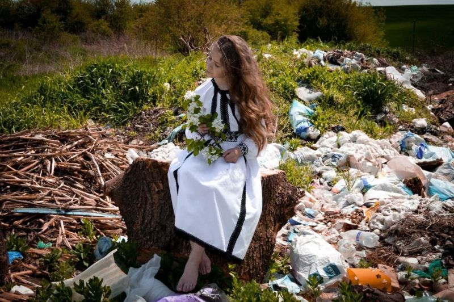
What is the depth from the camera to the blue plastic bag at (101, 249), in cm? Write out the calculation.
Opposite edges: (109, 237), (96, 259)
True span parallel to the image plane ≈ 18.9 cm
Span in the image = √((109 − 96)² + (259 − 237)²) = 26 px
Focal length ≈ 480 px
Depth = focal length × true span / span in the image = 480 × 18.9 / 26 = 348.9 cm
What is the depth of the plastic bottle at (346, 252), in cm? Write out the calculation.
Opposite edges: (339, 239), (355, 261)
True span parallel to the image plane ≈ 21.6 cm
Span in the image = √((355 − 339)² + (261 − 239)²) = 27 px
Depth = focal length × true span / span in the image = 480 × 21.6 / 27 = 384.0 cm
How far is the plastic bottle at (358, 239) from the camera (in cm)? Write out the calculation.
Opposite edges: (340, 234), (378, 241)
True span parallel to the image plane ≈ 32.8 cm
Span in the image = √((378 − 340)² + (241 − 234)²) = 39 px
Depth = focal length × true span / span in the image = 480 × 32.8 / 39 = 403.7 cm
